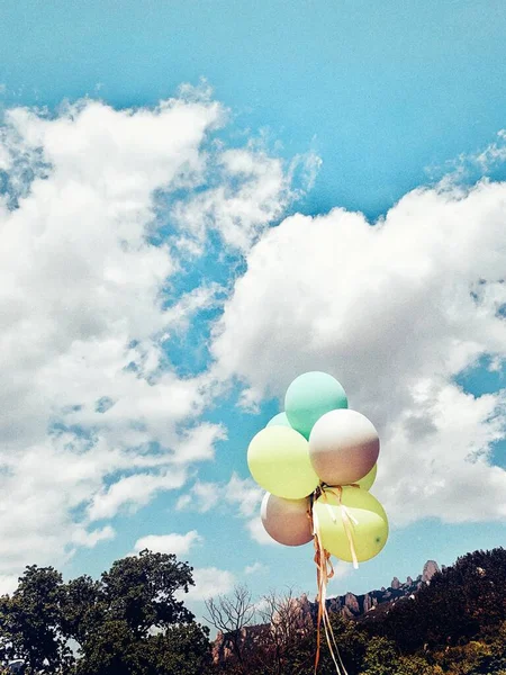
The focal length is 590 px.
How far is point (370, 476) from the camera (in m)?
5.40
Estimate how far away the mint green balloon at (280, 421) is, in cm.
560.9
